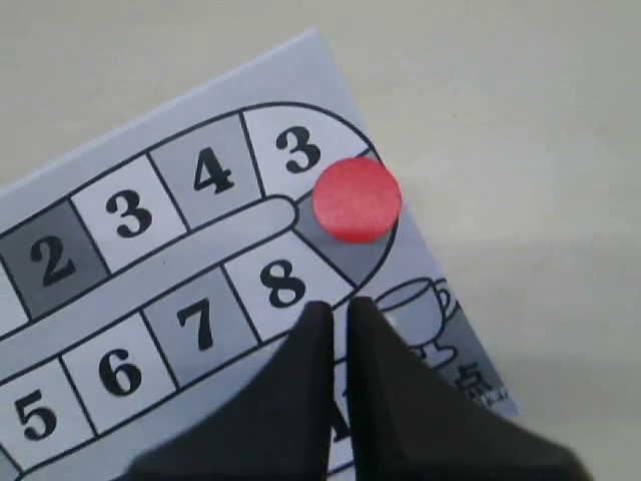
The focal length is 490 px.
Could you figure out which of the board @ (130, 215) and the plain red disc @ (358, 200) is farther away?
Of the board @ (130, 215) and the plain red disc @ (358, 200), the camera is farther from the board.

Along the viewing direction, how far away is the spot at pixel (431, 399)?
The spot at pixel (431, 399) is at a depth of 7.2cm.

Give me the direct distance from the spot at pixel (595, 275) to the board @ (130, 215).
The spot at pixel (595, 275) and the board @ (130, 215) are 22.4cm apart.

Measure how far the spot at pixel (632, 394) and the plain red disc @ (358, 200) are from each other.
A straight line from the spot at pixel (632, 394) to the plain red disc @ (358, 200) would be 16.1cm long.

